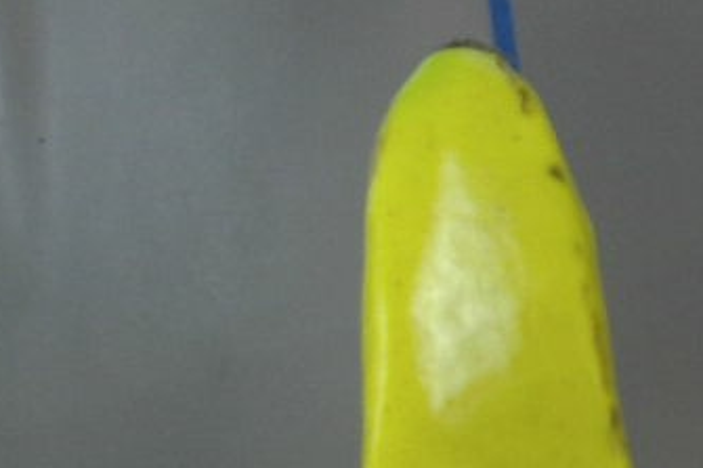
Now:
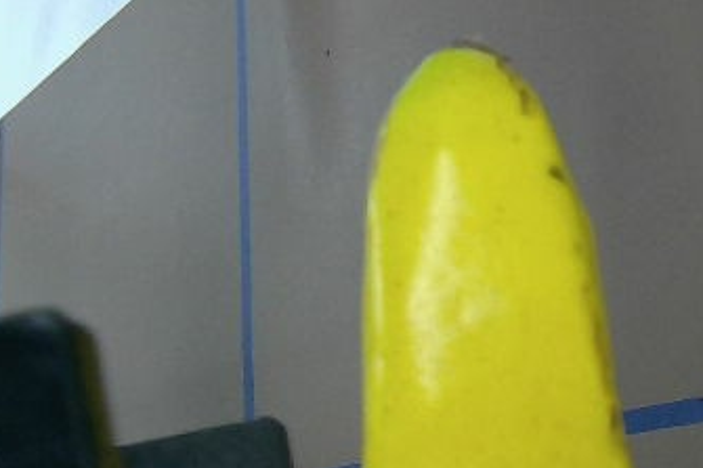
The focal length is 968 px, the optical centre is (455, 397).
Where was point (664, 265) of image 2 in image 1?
[339, 397]
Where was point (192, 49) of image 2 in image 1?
out of view
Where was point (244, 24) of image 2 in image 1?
out of view
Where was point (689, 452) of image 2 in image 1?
out of view
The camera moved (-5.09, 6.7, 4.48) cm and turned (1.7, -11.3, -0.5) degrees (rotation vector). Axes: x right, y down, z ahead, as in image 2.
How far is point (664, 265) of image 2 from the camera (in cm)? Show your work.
Same point in image 1: (339, 397)
Lens distortion: small
With the camera's turn undone = (339, 397) rotated by (-1.7, 11.3, 0.5) degrees = (530, 426)
Disparity in y = 426 - 265 = 161 px
Pixels from centre = 426 - 397 = 29 px
Depth = (focal length · move down - pixels from centre · move ahead) / disparity = (968 · 6.7 - 29 · 4.48) / 161 = (6485.6 - 129.92) / 161 = 6355.68 / 161 = 39.5 cm
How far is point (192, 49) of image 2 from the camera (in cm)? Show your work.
Same point in image 1: out of view, so can't triangulate
Estimated depth ≈ 67.7 cm
